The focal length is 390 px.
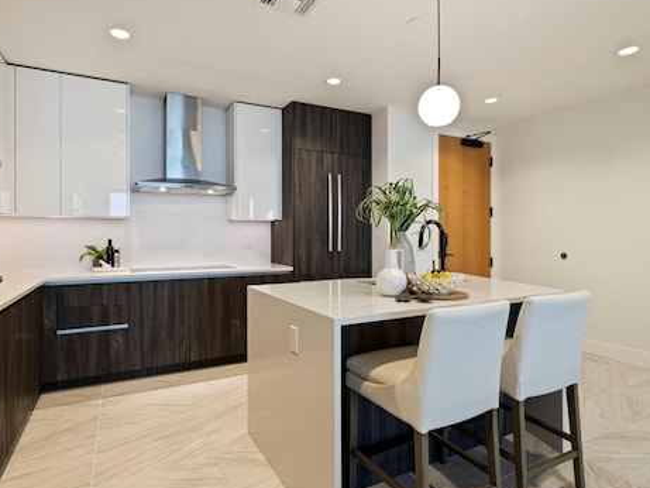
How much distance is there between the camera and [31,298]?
241 centimetres

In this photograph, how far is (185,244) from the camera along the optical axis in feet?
12.7

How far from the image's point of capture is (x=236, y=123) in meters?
3.75

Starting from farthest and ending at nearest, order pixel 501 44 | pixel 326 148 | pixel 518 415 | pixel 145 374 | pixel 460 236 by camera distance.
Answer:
pixel 460 236 → pixel 326 148 → pixel 145 374 → pixel 501 44 → pixel 518 415

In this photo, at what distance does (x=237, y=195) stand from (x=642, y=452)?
3.43 meters

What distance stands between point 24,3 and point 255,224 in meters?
2.57

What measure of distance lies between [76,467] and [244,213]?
2.37m

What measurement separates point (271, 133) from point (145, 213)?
1.45 m

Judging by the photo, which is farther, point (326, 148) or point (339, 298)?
point (326, 148)

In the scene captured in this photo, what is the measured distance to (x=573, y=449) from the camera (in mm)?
1863

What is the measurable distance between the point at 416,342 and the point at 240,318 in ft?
6.23

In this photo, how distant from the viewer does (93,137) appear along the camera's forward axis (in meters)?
3.15

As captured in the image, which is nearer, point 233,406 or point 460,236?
point 233,406

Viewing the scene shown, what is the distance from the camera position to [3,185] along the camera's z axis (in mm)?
2846

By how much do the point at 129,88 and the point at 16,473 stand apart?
9.30 ft

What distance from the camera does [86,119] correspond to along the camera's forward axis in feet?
10.2

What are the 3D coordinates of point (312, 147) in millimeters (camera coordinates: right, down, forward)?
(-133, -977, 3909)

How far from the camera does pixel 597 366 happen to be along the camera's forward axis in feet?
12.0

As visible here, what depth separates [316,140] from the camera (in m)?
3.93

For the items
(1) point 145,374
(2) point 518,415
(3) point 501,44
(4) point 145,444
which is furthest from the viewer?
(1) point 145,374

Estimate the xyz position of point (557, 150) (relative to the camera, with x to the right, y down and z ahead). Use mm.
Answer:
(2518, -1023, 4277)

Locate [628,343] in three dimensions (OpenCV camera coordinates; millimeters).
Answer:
(2839, 928, 3764)
